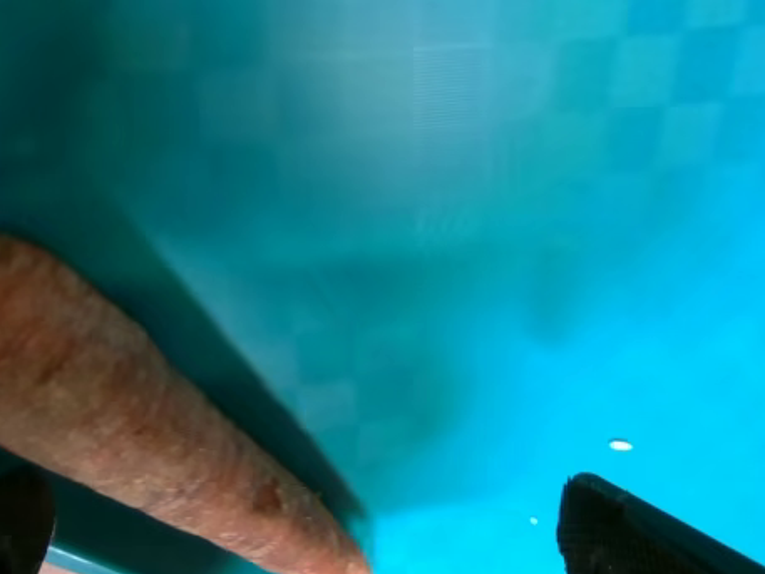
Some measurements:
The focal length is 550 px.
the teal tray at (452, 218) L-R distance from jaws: right by 2.9 cm
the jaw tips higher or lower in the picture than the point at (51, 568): higher
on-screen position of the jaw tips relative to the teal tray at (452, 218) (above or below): below
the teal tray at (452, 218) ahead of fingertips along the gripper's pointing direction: 3.1 cm
